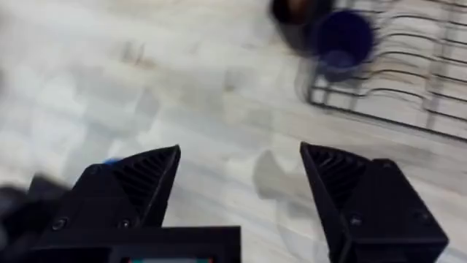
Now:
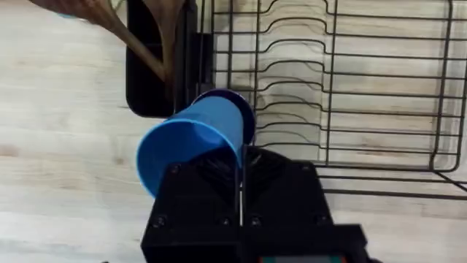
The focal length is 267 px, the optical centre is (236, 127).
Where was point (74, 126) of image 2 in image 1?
[202, 53]
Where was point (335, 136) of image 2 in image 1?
[439, 101]
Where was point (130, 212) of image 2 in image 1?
[226, 134]
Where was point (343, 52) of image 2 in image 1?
out of view
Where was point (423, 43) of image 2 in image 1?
out of view
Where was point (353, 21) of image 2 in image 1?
out of view
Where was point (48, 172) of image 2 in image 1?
[172, 87]
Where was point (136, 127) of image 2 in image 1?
[251, 62]
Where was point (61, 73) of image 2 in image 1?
[204, 12]
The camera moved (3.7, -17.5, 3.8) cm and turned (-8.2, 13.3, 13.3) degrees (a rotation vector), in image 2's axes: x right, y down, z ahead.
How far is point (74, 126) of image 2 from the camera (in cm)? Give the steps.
Match in image 1: (202, 53)
Lens distortion: small
Without the rotation = (202, 53) rotated by (8.2, -13.3, -13.3) degrees = (109, 22)
Disparity in y = 22 - 126 = -104 px
Pixels from centre = 22 - 127 = -105 px
Depth = (focal length · move down - pixels from centre · move ahead) / disparity = (267 · (-17.5) - (-105) · 3.8) / (-104) = (-4672.5 - (-399)) / (-104) = -4273.5 / (-104) = 41.1 cm
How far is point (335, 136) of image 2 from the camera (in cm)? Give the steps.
Match in image 1: (439, 101)
Lens distortion: small
Without the rotation = (439, 101) rotated by (8.2, -13.3, -13.3) degrees = (346, 32)
Disparity in y = 32 - 136 = -104 px
Pixels from centre = 32 - 127 = -95 px
Depth = (focal length · move down - pixels from centre · move ahead) / disparity = (267 · (-17.5) - (-95) · 3.8) / (-104) = (-4672.5 - (-361)) / (-104) = -4311.5 / (-104) = 41.5 cm
